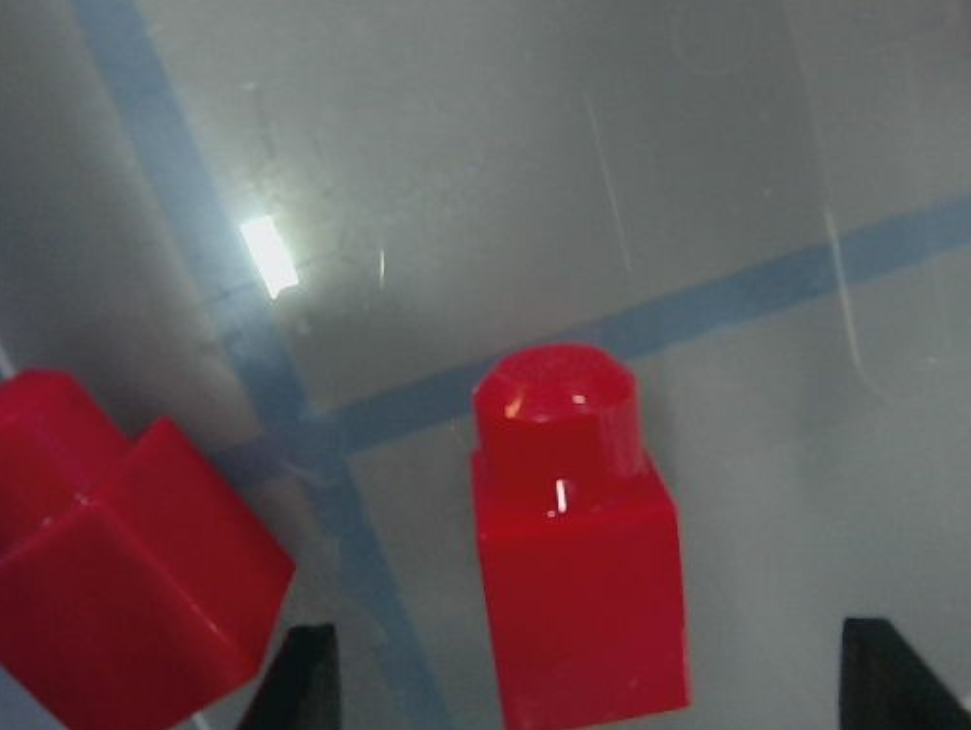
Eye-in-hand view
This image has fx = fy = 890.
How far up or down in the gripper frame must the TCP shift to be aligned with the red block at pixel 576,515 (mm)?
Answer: Around 32 mm up, I think.
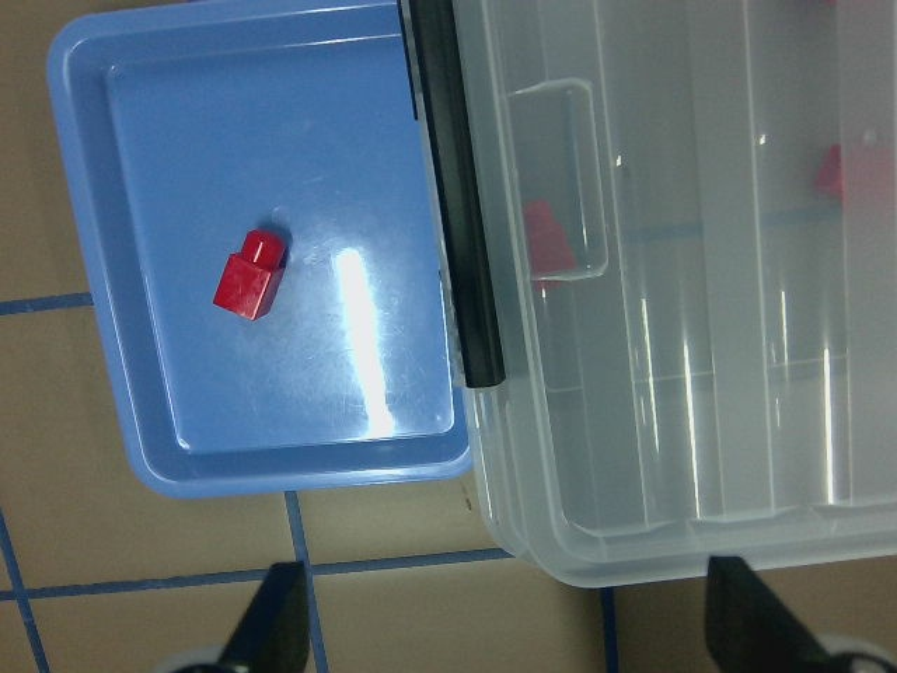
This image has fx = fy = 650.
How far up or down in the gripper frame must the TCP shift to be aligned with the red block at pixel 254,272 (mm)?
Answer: Around 70 mm up, I think.
